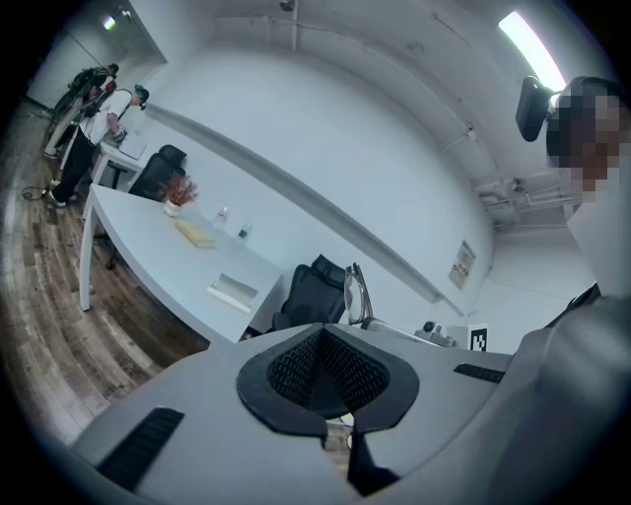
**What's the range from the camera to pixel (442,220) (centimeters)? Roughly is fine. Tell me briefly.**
Pixel (442,220) has a depth from the camera of 136 cm.

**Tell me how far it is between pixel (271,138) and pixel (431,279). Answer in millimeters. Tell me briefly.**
A string stretched from pixel (271,138) to pixel (431,279) would measure 2091 mm.

